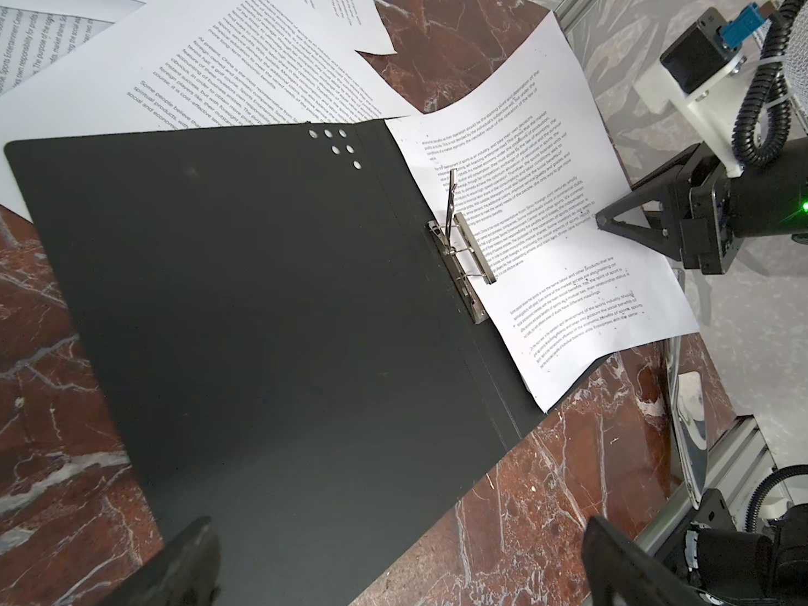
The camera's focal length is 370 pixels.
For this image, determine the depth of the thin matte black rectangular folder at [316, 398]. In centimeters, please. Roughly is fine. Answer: Somewhere near 25 centimeters.
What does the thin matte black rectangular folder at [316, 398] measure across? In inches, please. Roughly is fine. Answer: Around 10 inches across.
